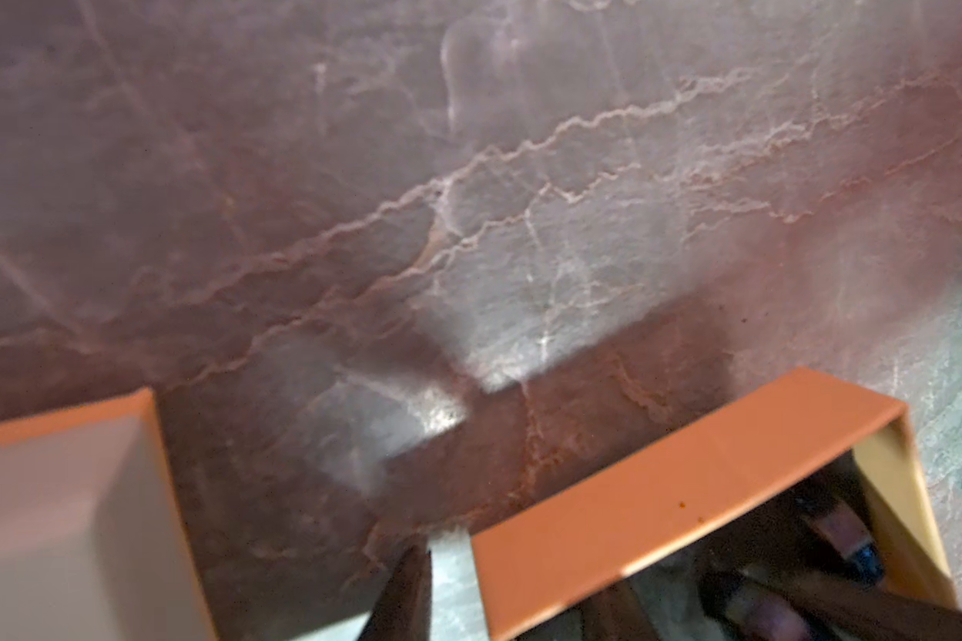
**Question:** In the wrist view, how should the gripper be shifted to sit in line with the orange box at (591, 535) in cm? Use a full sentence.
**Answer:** Before approaching the orange box at (591, 535), the arm must first move 1.4 cm right and 1.3 cm up.

